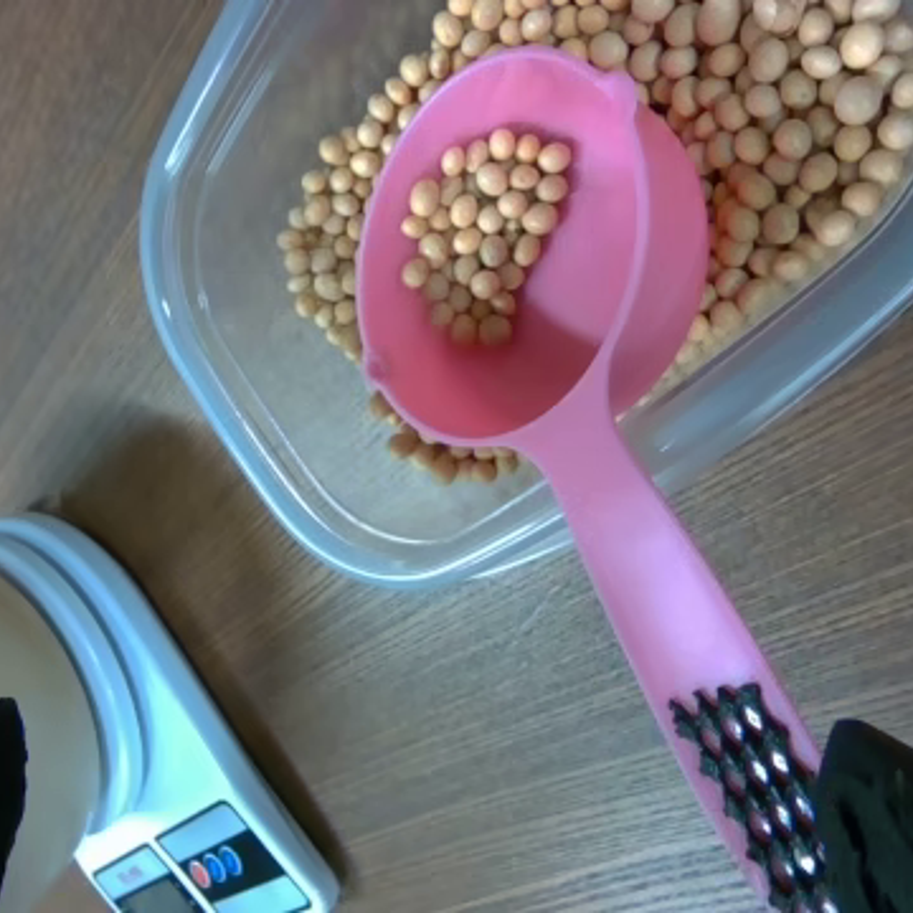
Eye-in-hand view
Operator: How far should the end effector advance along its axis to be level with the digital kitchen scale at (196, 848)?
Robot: The digital kitchen scale at (196, 848): 17.2 centimeters.
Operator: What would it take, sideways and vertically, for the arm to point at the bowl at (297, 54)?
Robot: Slide 2.6 centimeters to the left and 7.6 centimeters up.
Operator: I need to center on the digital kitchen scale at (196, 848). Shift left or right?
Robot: Pretty sure it's left.
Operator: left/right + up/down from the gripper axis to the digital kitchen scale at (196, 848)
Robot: The alignment correction needed for the digital kitchen scale at (196, 848) in the gripper frame is 9.6 centimeters to the left and 22.2 centimeters down.
